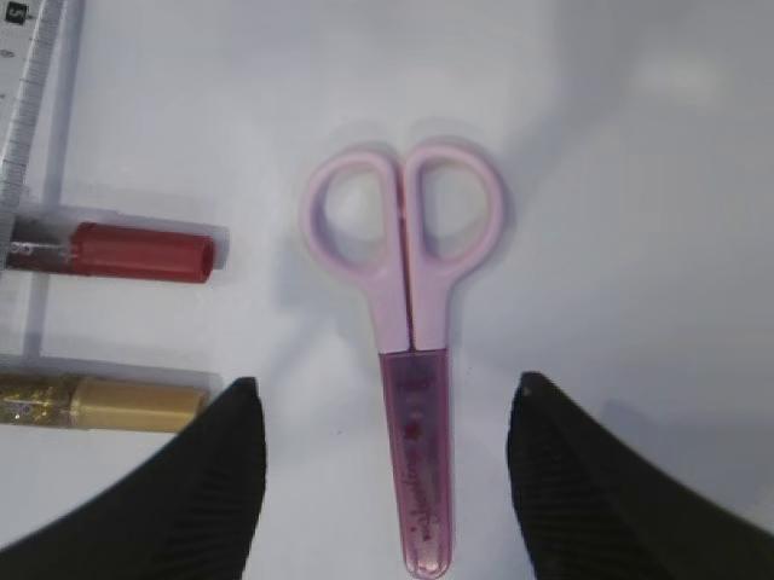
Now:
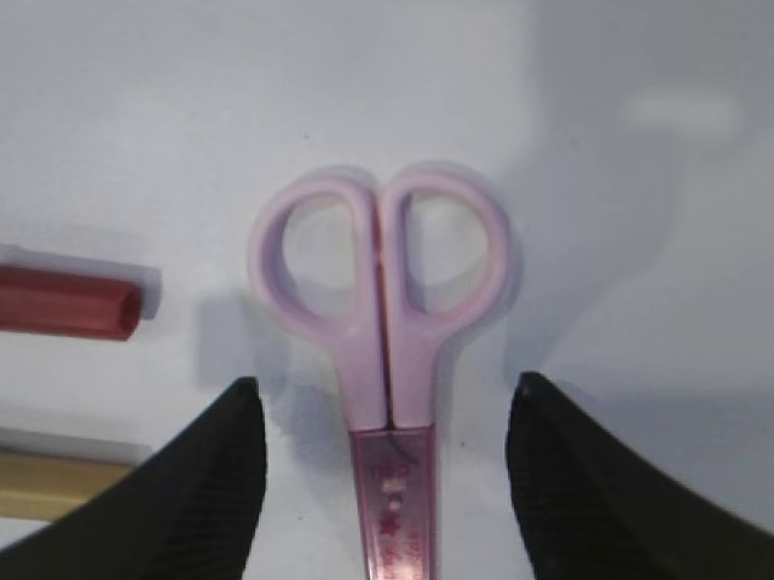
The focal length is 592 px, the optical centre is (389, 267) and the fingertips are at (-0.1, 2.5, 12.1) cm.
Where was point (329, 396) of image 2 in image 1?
[363, 326]
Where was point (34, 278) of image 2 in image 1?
[131, 234]
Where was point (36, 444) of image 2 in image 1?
[124, 374]
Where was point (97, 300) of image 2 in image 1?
[181, 250]
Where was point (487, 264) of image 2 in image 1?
[487, 218]
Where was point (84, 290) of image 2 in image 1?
[171, 243]
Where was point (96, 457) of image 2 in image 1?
[175, 384]
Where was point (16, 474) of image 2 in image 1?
[110, 394]
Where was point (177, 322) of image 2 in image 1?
[242, 268]
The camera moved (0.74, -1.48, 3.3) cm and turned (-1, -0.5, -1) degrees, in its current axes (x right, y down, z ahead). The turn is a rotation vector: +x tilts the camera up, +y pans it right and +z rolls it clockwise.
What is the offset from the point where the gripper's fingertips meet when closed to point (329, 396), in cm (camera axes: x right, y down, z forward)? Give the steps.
Match in image 1: (363, 326)
Lens distortion: small
With the camera's turn undone = (363, 326) rotated by (1, 0.5, 1) degrees = (367, 315)
Disparity in y = 315 - 396 = -81 px
Pixels from centre = 315 - 267 = 48 px
Depth = (focal length × move down - pixels from centre × move ahead) / disparity = (592 × (-1.48) - 48 × 3.3) / (-81) = (-876.16 - 158.4) / (-81) = -1034.56 / (-81) = 12.8 cm
Right of the camera = (x - centre x) × depth / focal length = (329 - 389) × 12.8 / 592 = -1.3 cm
Down from the camera = (y - centre y) × depth / focal length = (396 - 267) × 12.8 / 592 = 2.8 cm
From the fingertips = (right, down, depth) - fingertips = (-1.3, 2.8, 12.8) - (-0.1, 2.5, 12.1) = (-1.2, 0.3, 0.7) cm
Would the fingertips close on that exact spot? yes
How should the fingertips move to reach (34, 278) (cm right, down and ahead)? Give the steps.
Match in image 1: (131, 234)
Lens distortion: small
With the camera's turn undone = (131, 234) rotated by (1, 0.5, 1) degrees = (138, 219)
Disparity in x = 138 - 34 = 104 px
Pixels from centre = 138 - 389 = -251 px
Depth = (focal length × move right - pixels from centre × move ahead) / disparity = (592 × 0.74 - (-251) × 3.3) / 104 = (438.08 - (-828.3)) / 104 = 1266.38 / 104 = 12.2 cm
Right of the camera = (x - centre x) × depth / focal length = (34 - 389) × 12.2 / 592 = -7.3 cm
Down from the camera = (y - centre y) × depth / focal length = (278 - 267) × 12.2 / 592 = 0.2 cm
From the fingertips = (right, down, depth) - fingertips = (-7.3, 0.2, 12.2) - (-0.1, 2.5, 12.1) = (-7.2, -2.3, 0.1) cm
Would the fingertips close on that exact spot? no
